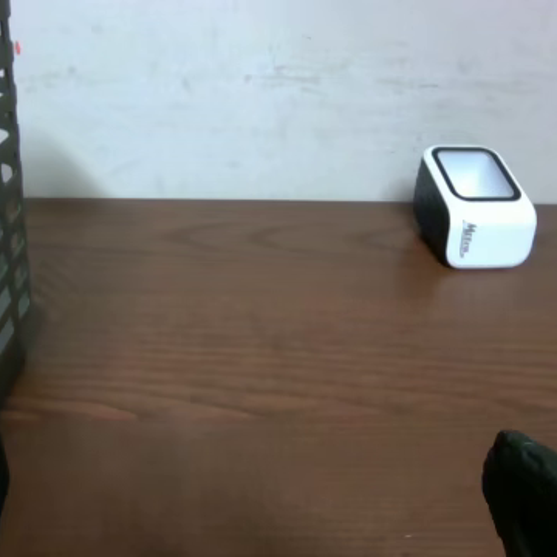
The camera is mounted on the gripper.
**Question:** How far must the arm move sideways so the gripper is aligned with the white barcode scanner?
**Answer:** Estimate: 21.5 cm to the right.

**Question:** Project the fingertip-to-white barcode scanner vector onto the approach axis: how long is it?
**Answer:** It's 37.6 cm.

